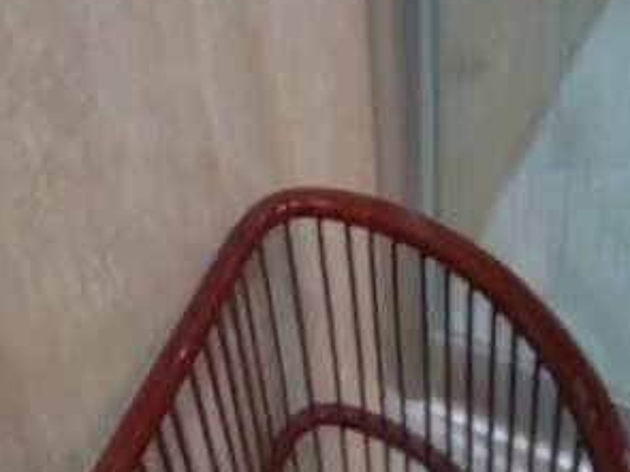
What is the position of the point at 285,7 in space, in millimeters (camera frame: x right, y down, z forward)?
(-19, -97, 408)

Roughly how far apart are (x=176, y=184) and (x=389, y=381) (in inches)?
9.19

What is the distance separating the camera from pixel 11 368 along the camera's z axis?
0.289 metres

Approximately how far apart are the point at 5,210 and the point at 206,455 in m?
0.175

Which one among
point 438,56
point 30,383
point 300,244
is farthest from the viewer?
point 438,56

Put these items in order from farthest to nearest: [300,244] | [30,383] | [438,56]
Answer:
[438,56] > [300,244] > [30,383]

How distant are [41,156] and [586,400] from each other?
0.260m

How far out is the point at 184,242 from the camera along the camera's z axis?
0.368m

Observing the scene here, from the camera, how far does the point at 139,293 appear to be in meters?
0.346

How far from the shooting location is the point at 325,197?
42.6 centimetres

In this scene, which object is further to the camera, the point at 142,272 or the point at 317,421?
the point at 317,421

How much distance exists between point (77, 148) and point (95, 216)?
1.02 inches

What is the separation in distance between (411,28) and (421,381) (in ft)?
0.645

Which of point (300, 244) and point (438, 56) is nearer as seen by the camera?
point (300, 244)

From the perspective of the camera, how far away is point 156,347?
363 millimetres

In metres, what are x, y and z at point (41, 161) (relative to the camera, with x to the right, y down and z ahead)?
(-0.114, -0.023, 0.287)

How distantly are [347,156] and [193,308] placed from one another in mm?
166

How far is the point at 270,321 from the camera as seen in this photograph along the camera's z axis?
0.439 m

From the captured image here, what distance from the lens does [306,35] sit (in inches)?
16.95

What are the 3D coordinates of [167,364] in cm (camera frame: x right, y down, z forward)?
(-7.6, 4.9, 35.1)

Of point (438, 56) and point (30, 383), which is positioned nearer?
point (30, 383)

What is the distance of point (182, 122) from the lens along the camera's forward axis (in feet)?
1.159

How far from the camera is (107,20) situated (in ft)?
1.002
